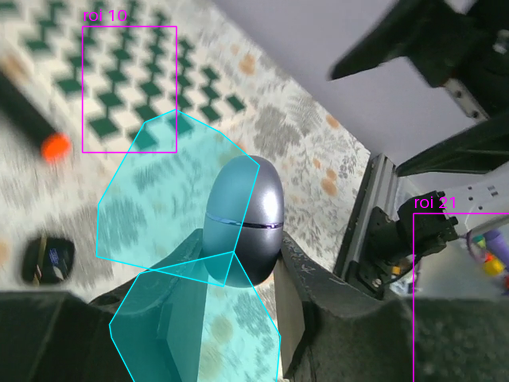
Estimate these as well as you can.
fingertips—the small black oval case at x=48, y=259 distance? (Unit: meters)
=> 0.253 meters
